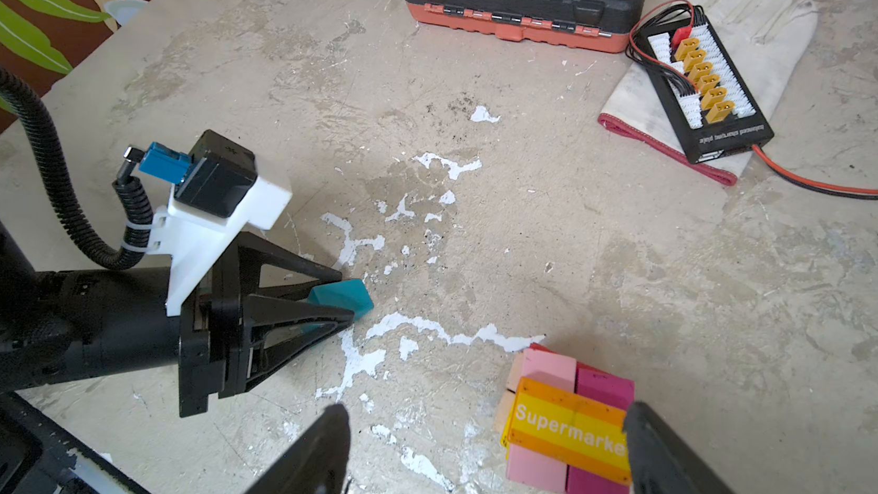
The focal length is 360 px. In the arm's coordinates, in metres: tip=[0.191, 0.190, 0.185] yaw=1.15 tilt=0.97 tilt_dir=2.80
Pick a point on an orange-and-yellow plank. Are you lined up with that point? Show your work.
Orange-and-yellow plank: at (567, 424)
Where the gripper would land if lowered straight down: (503, 427)
Error right in the picture ≈ 0.032 m
Error up in the picture ≈ 0.001 m
Picture right, in the arm's axes = (cos(yaw), sin(yaw)) = (cos(1.15), sin(1.15)) = (0.408, 0.913)
Picture up, in the arm's axes = (-sin(yaw), cos(yaw)) = (-0.913, 0.408)
Move = error right × picture right + error up × picture up = 0.032 × (0.408, 0.913) + 0.001 × (-0.913, 0.408) = (0.012, 0.030) m
Goal = tip + move = (0.191, 0.190) + (0.012, 0.030) = (0.203, 0.220) m
Distance to move = √(0.012² + 0.030²) = 0.032 m
Lined up (within 0.02 m)? 0.032 ≥ 0.02, so no
